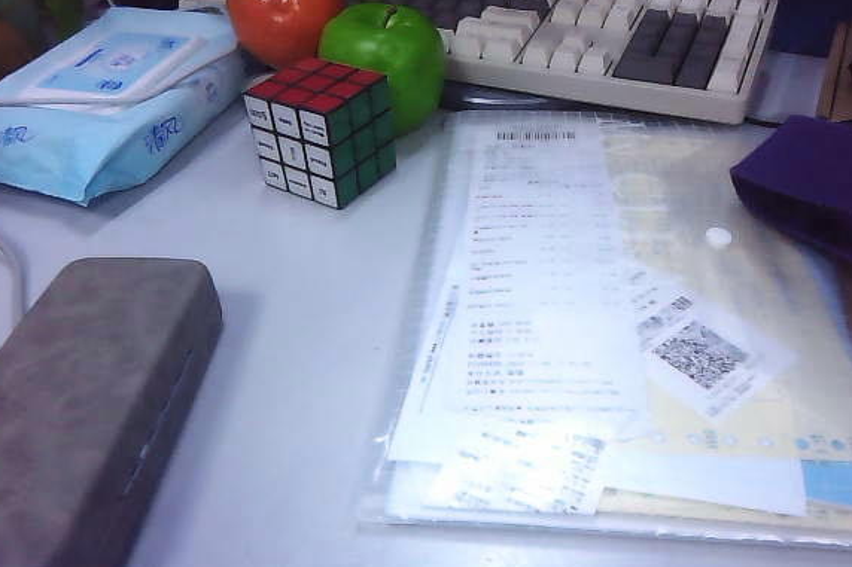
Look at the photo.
**Question:** Which side of the image would the keyboard at (662, 52) move toward on its way to the puzzle cube at (322, 118), the left or the right?
**Answer:** left

**Question:** Robot gripper fingers open to 5 cm: is the puzzle cube at (322, 118) narrow enough to fit between them?
**Answer:** no

